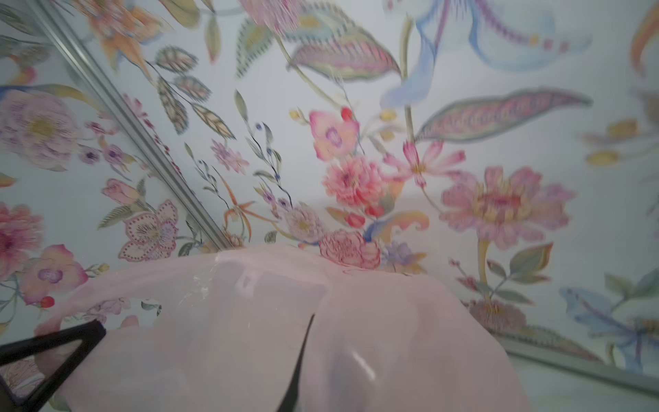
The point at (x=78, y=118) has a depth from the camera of 492 millimetres.
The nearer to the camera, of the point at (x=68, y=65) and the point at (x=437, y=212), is the point at (x=437, y=212).
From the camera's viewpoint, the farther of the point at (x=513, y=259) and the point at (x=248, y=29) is the point at (x=513, y=259).
